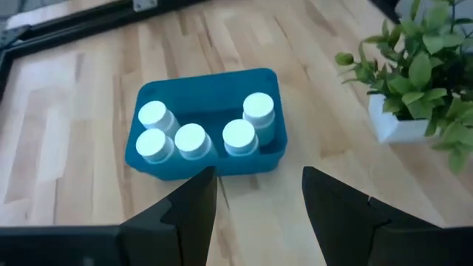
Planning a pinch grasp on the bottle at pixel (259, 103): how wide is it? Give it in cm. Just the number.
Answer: 3.3
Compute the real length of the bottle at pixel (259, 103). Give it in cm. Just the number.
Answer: 6.8
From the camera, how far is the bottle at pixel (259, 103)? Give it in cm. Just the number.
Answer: 27.7
